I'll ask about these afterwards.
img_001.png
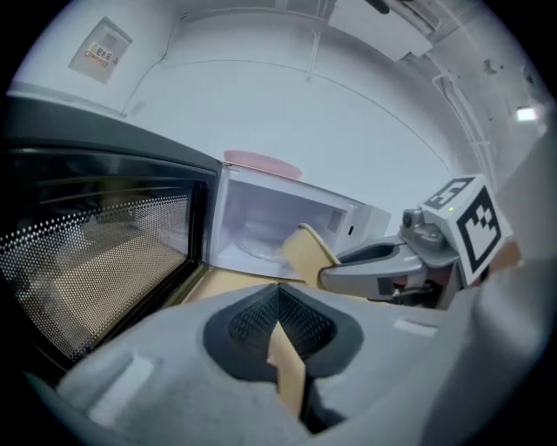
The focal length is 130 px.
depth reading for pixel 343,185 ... 55.4 cm.
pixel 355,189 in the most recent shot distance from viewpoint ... 56.5 cm.
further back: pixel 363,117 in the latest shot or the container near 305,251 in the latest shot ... Pixel 363,117 in the latest shot.
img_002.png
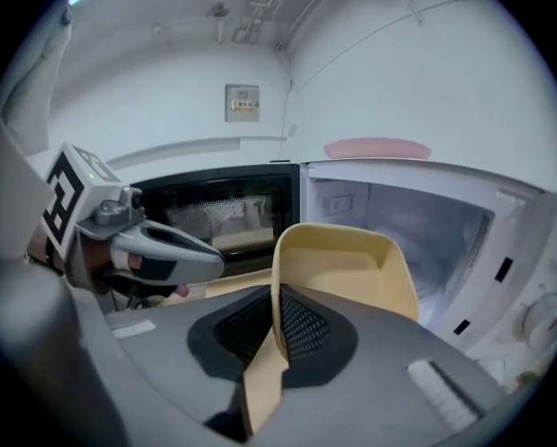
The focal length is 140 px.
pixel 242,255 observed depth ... 30.0 cm.
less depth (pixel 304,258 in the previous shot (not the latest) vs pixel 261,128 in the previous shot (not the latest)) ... Pixel 304,258 in the previous shot (not the latest).
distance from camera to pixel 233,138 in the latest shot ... 157.8 cm.
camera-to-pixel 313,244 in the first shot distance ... 14.7 cm.
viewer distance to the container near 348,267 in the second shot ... 14.7 cm.
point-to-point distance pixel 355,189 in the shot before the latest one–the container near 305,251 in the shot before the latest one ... 56.4 cm.
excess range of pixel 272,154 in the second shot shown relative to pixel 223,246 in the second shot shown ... 153.8 cm.
